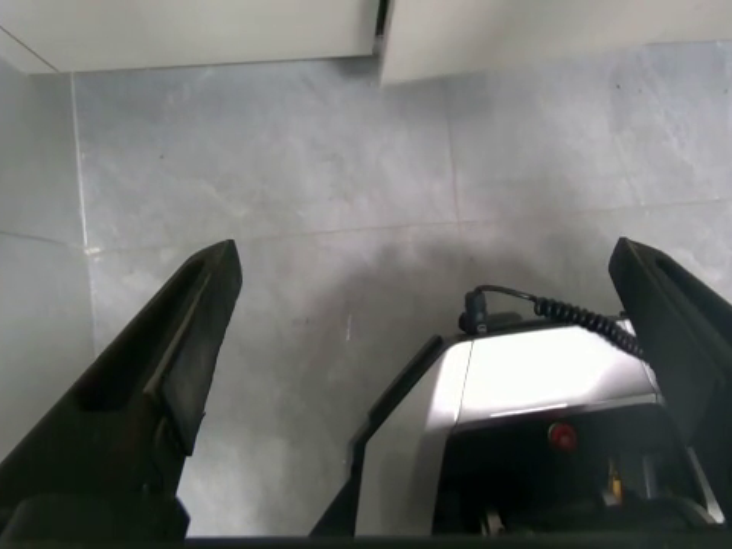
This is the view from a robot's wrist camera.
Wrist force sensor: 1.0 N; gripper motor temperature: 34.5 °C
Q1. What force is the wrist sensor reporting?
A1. The wrist sensor is reporting a force of 1.0 N.

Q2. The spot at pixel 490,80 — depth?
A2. 80.9 cm

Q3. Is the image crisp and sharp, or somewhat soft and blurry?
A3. Somewhat soft and blurry

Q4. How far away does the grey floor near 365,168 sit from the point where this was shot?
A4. 79.3 cm

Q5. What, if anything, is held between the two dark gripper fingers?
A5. The gripper isn't holding anything between its fingers.

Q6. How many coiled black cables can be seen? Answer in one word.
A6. One

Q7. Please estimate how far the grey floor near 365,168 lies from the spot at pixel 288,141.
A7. 12.6 cm

